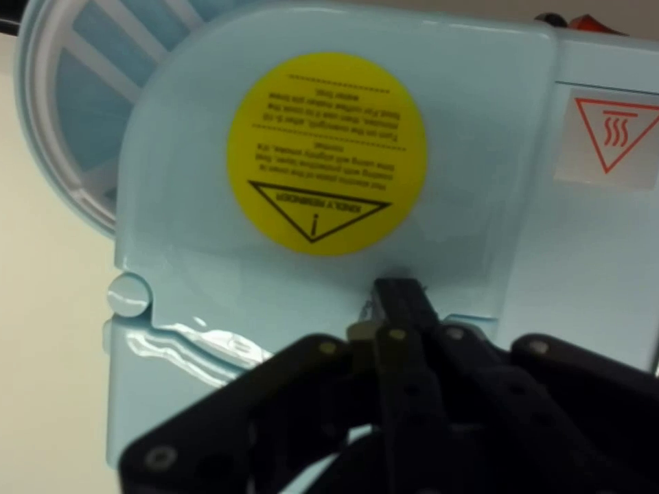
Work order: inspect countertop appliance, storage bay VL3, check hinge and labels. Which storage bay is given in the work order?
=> The storage bay is VL3.
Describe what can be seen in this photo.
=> A pale blue plastic appliance fills most of the view, with a round yellow reminder label and a red-outlined triangular warning symbol on it. A dark gripper reaches in from the bottom, and a round blue slatted part is at the upper left. The surface at the left is cream-coloured.
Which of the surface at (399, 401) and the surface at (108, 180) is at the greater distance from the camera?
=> The surface at (108, 180)
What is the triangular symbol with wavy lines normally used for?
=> It is used to warn people that a surface may be hot.
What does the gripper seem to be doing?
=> Reaching for or touching the appliance
